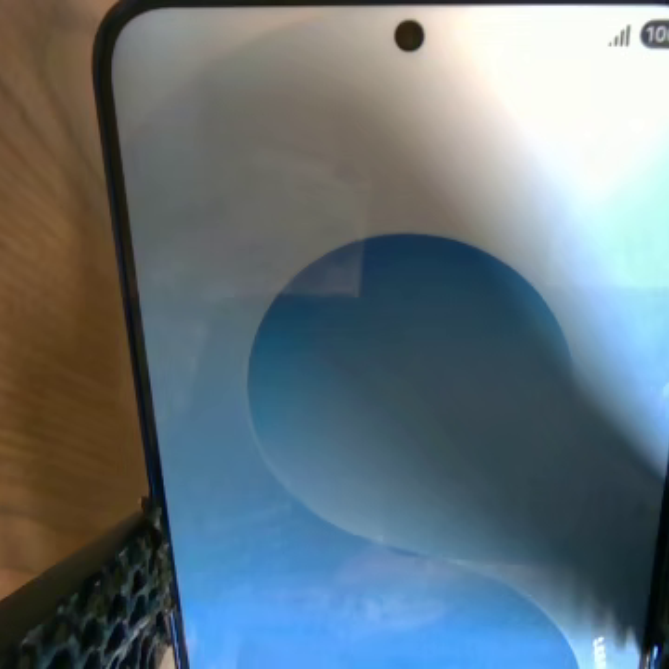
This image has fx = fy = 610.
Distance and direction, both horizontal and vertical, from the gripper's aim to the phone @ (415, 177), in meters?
right 0.001 meters, up 0.057 meters

